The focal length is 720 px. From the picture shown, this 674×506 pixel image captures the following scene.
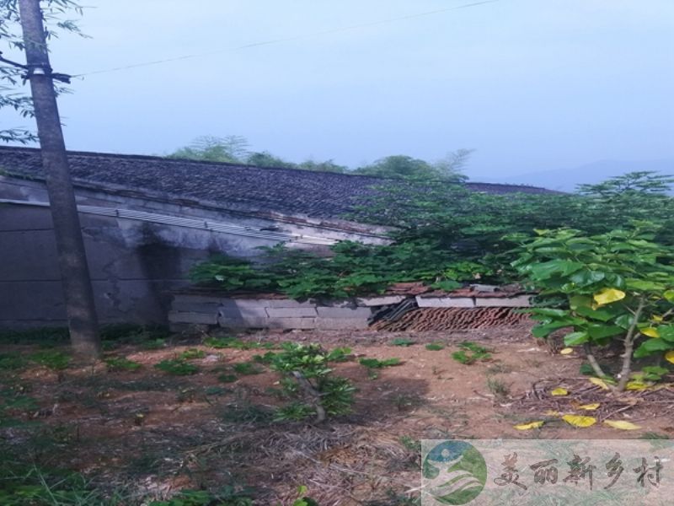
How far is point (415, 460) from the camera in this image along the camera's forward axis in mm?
3861

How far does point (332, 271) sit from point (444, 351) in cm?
223

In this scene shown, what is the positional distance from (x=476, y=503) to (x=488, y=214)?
5.86m

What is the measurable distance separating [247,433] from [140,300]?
17.9 feet

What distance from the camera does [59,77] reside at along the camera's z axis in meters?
6.75

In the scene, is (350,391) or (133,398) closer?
(350,391)

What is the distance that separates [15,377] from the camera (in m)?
6.25

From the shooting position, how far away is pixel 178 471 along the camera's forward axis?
381 centimetres

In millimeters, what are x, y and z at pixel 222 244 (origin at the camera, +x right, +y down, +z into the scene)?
(-1471, -114, 9281)

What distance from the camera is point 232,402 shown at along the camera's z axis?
5.15m

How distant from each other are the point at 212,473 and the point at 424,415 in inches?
61.6

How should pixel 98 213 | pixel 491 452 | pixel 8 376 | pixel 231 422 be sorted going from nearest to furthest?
1. pixel 491 452
2. pixel 231 422
3. pixel 8 376
4. pixel 98 213

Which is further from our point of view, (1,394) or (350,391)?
(1,394)

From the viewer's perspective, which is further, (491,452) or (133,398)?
(133,398)

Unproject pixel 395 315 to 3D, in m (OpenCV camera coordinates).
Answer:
(0.66, 0.71, 8.12)

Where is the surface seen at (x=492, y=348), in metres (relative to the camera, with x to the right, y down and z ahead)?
(1.43, 0.88, 6.62)

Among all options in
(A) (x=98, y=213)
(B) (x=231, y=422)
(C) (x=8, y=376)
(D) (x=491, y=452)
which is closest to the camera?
(D) (x=491, y=452)

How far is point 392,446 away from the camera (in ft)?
13.3

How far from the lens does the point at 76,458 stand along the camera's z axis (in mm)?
4109

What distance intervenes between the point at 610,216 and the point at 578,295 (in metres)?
3.86

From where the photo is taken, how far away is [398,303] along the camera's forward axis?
8195 mm

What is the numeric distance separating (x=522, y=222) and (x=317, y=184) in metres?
6.19

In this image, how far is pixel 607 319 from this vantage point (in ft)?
16.2
